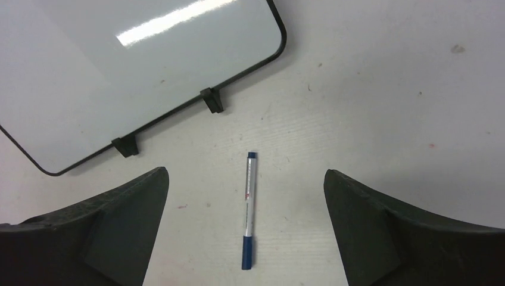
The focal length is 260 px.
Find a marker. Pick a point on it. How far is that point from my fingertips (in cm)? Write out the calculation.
Where the fingertips would meet: pixel (245, 174), depth ≈ 14.9 cm
Marker: pixel (251, 156), depth ≈ 31.3 cm
Forward = object depth - fingertip depth = 31.3 - 14.9 = 16.4 cm
Right of the fingertips ≈ 0.4 cm
Down from the fingertips ≈ -0.2 cm
Total distance = √(forward² + right² + down²) = √(16.4² + 0.4² + (-0.2)²) = 16.4 cm
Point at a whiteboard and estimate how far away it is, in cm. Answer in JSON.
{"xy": [109, 61], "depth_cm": 30.8}
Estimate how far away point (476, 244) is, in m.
0.050
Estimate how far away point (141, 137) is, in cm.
37.8
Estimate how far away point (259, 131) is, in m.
0.316
